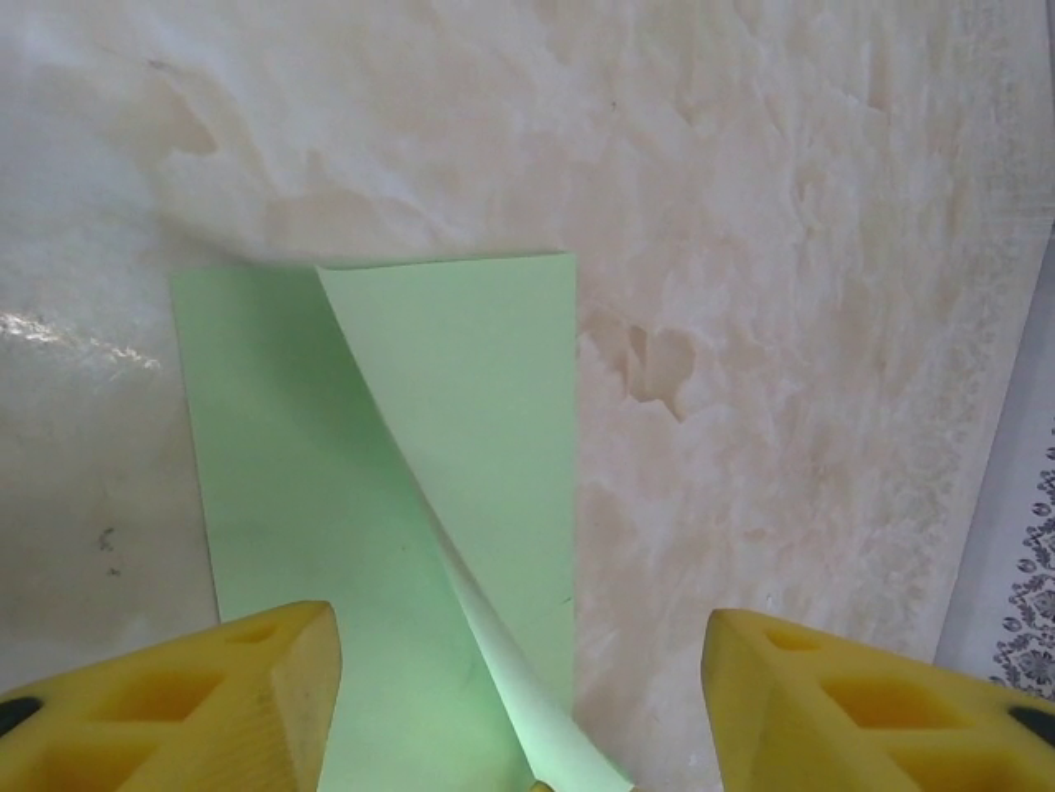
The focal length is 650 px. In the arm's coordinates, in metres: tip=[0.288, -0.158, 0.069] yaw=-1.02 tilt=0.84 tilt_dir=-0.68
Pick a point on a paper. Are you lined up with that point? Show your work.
Paper: pixel (317, 512)
Where the gripper would land if lowered vertically: (322, 530)
Offset right in the image ≈ -0.001 m
Offset up in the image ≈ 0.004 m
Image right, in the arm's axes = (cos(yaw), sin(yaw)) = (cos(-1.02), sin(-1.02)) = (0.523, -0.852)
Image up, in the arm's axes = (-sin(yaw), cos(yaw)) = (0.852, 0.523)
Move = offset right * image right + offset up * image up = -0.001 * (0.523, -0.852) + 0.004 * (0.852, 0.523) = (0.003, 0.003) m
Target = tip + move = (0.288, -0.158) + (0.003, 0.003) = (0.291, -0.155) m
Distance to move = sqrt(0.003^2 + 0.003^2) = 0.004 m
Lined up (within 0.02 m)? 0.004 < 0.02, so yes
